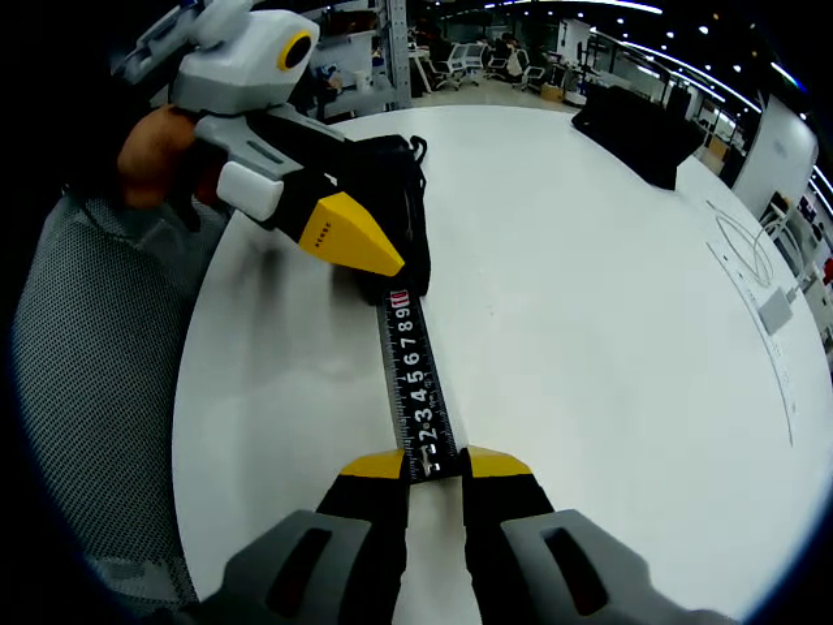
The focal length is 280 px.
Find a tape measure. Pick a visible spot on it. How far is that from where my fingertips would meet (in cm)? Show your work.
Where the fingertips would meet: at (435, 446), depth ≈ 12.5 cm
Tape measure: at (418, 404), depth ≈ 12.4 cm
Ahead = object depth - fingertip depth = 12.4 - 12.5 = -0.1 cm
Right of the fingertips ≈ -0.8 cm
Down from the fingertips ≈ -2.3 cm
Total distance = √(ahead² + right² + down²) = √((-0.1)² + (-0.8)² + (-2.3)²) = 2.4 cm
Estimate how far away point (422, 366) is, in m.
0.13
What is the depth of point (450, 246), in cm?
19.8
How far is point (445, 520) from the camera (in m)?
0.11
